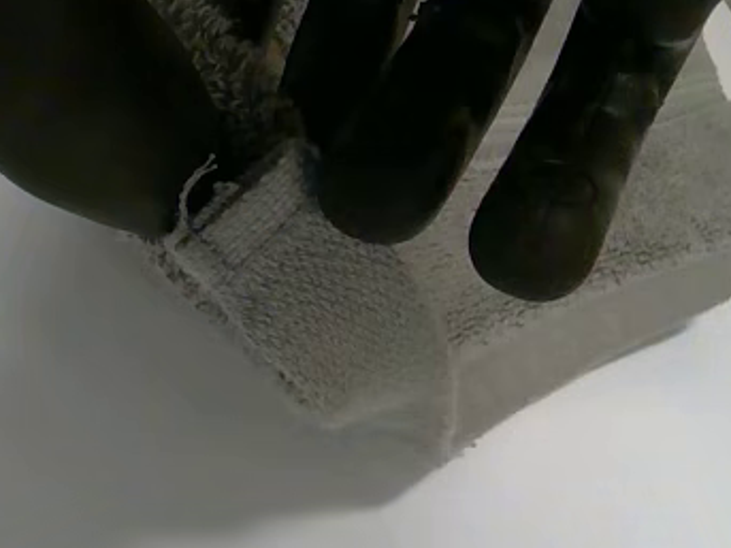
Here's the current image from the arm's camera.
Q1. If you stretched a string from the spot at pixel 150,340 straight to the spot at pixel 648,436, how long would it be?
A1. Roughly 0.176 metres in a straight line.

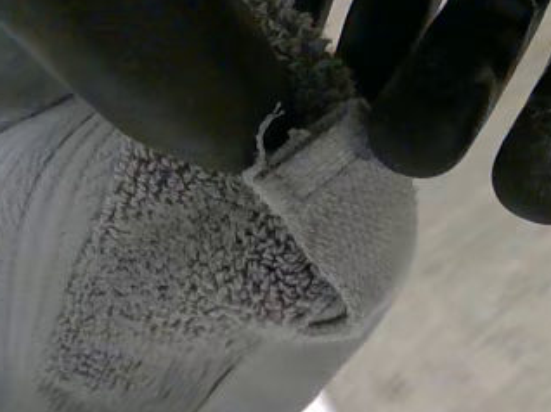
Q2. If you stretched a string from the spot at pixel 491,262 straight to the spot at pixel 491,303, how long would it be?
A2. Roughly 0.038 metres in a straight line.

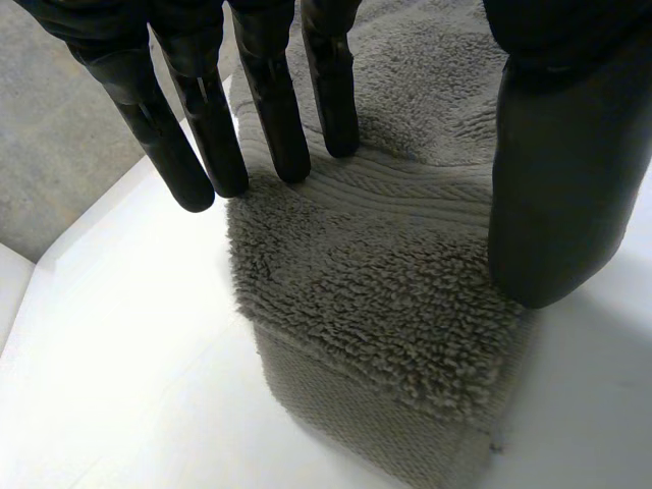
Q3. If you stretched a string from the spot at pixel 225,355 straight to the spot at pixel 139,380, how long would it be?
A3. Roughly 0.063 metres in a straight line.

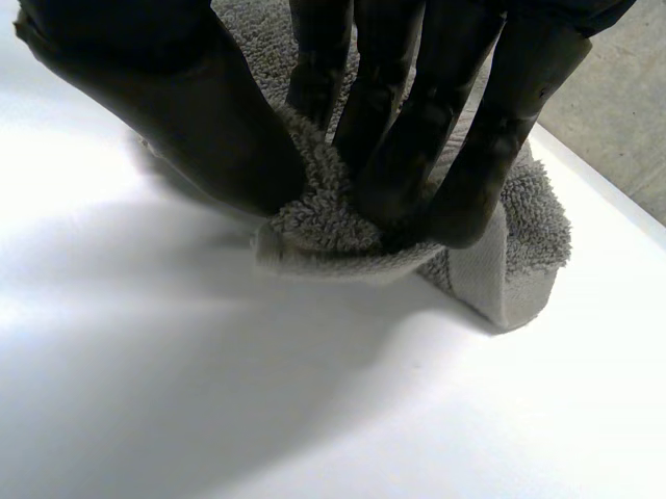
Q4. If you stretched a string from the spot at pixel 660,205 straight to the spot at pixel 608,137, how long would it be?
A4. Roughly 0.123 metres in a straight line.

